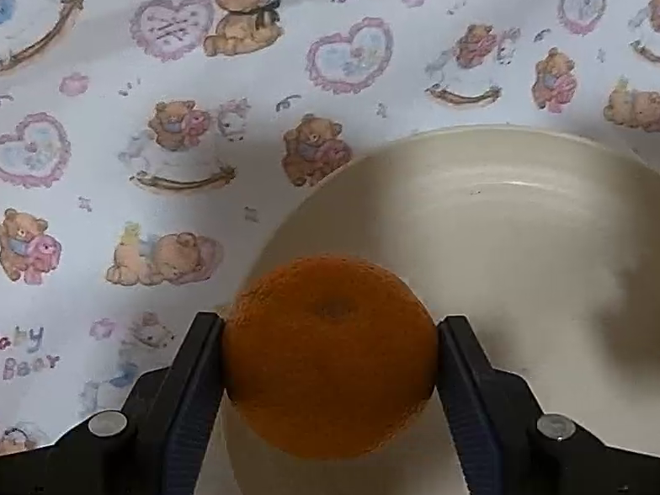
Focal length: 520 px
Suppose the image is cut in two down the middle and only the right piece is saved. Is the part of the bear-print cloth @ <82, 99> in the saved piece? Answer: No
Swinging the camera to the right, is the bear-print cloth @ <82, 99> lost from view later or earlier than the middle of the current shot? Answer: Earlier
